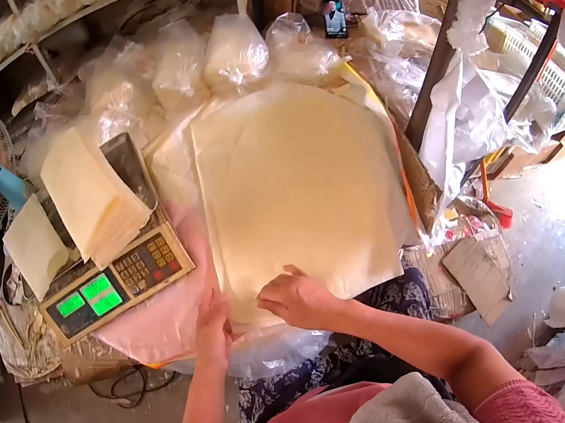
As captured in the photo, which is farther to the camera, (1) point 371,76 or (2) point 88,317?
(1) point 371,76

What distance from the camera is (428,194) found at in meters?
0.466

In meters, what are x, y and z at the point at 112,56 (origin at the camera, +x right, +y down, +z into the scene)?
(-0.567, -0.526, 0.720)

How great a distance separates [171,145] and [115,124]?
154 mm

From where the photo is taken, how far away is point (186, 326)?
0.440m

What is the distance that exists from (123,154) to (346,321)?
1.663ft

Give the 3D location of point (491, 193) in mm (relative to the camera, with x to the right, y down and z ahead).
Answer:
(1185, -122, 1302)

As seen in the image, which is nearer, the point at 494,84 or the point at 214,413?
the point at 214,413

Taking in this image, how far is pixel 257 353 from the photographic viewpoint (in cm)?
45.5

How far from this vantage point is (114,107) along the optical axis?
1.967ft

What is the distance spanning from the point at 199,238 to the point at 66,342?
36.4 centimetres

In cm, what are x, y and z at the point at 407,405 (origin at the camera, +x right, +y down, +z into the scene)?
(12.1, 18.7, 20.9)

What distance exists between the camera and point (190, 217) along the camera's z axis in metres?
0.551

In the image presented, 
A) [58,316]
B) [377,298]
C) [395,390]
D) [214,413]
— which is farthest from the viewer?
[377,298]

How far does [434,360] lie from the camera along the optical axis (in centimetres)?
28.6

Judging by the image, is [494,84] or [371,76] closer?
[371,76]

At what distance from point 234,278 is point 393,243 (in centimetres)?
30.0

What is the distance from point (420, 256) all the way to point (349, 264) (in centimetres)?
54.1

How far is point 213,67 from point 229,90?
0.235ft

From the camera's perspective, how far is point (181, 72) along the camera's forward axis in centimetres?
61.8

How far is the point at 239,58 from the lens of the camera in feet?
2.001

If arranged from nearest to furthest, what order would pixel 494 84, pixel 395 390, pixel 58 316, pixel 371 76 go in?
pixel 395 390 < pixel 58 316 < pixel 371 76 < pixel 494 84

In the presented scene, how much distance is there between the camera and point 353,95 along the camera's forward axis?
2.139 feet
